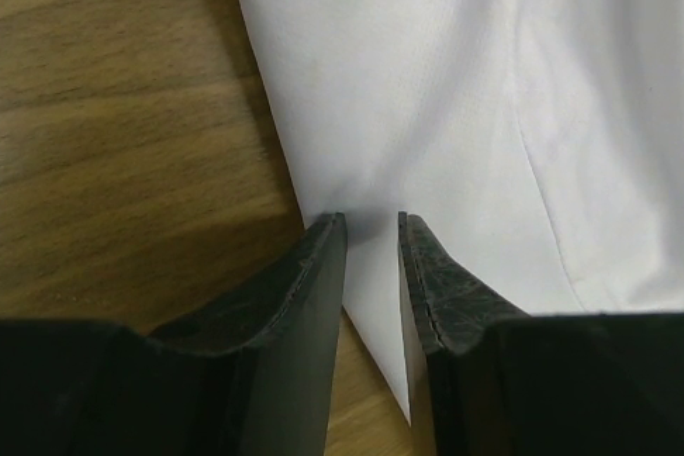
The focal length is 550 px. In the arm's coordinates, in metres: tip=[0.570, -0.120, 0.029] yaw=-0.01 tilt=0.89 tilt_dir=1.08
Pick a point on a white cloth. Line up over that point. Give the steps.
White cloth: pixel (497, 24)
Going straight down, the gripper lands at: (364, 220)
Error right in the image ≈ 0.042 m
Error up in the image ≈ 0.054 m
Image right, in the arm's axes = (cos(yaw), sin(yaw)) = (cos(-0.01), sin(-0.01)) = (1.000, -0.010)
Image up, in the arm's axes = (-sin(yaw), cos(yaw)) = (0.010, 1.000)
Move = error right × image right + error up × image up = 0.042 × (1.000, -0.010) + 0.054 × (0.010, 1.000) = (0.043, 0.054) m
New position = tip + move = (0.570, -0.120) + (0.043, 0.054) = (0.613, -0.066) m
Length of the move = √(0.043² + 0.054²) = 0.069 m
Lined up before moving (within 0.02 m)? 0.069 ≥ 0.02, so no
